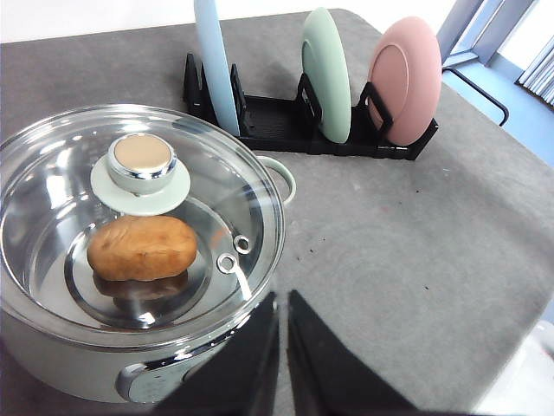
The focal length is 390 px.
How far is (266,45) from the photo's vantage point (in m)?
0.84

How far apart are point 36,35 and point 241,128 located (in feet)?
1.22

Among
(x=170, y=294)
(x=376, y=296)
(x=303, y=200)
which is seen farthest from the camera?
(x=303, y=200)

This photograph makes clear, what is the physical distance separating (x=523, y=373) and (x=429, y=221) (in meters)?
0.24

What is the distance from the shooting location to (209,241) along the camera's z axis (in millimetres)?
445

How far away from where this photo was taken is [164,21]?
77.5cm

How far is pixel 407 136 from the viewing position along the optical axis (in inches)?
25.63

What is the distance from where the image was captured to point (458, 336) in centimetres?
50.2

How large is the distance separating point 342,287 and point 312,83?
0.32m

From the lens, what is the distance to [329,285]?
0.50 meters

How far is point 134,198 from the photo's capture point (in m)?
0.29

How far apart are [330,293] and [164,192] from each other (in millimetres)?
269

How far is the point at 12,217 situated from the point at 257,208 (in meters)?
0.20

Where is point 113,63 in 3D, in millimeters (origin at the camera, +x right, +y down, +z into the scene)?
(-289, -238, 655)

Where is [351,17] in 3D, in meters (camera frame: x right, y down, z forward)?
(0.173, -0.515, 1.073)

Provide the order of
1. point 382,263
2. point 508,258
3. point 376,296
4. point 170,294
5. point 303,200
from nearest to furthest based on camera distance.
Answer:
point 170,294, point 376,296, point 382,263, point 303,200, point 508,258

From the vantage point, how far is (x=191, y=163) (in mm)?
423

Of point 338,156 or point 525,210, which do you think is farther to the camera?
point 525,210

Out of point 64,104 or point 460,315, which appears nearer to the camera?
point 460,315

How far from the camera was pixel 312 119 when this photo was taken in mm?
638

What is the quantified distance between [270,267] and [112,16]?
0.61 metres

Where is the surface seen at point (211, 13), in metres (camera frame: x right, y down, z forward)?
(-0.086, -0.218, 0.445)
